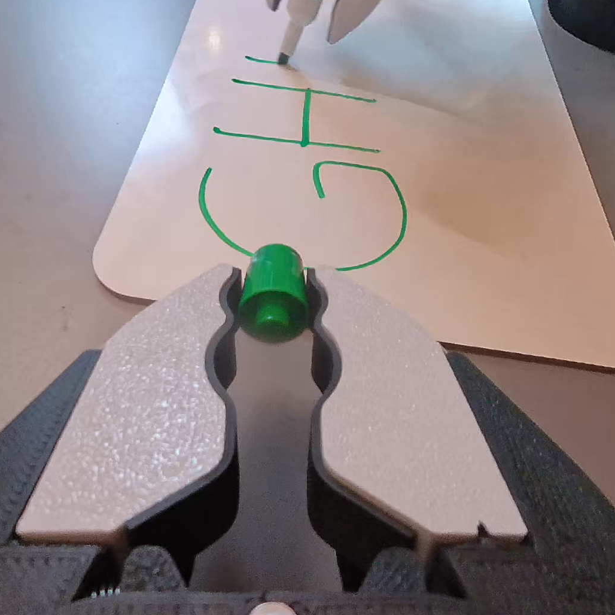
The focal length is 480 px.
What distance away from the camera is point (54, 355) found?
165mm

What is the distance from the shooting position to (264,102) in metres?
0.258

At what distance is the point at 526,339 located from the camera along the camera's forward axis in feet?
0.657

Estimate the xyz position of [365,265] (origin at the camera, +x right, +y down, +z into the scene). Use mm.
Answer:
(24, -18, 208)

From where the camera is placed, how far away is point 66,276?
18.3 cm

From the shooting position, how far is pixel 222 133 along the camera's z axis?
0.240 meters

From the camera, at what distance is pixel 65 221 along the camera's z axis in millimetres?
197

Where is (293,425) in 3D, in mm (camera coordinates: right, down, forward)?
(-6, 40, 167)

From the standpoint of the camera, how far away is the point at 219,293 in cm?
11.1

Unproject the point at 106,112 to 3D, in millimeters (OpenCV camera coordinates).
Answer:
(-103, -99, 236)

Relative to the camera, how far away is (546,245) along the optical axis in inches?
9.12

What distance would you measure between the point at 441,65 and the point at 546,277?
0.161 meters

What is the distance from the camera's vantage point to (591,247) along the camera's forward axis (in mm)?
236
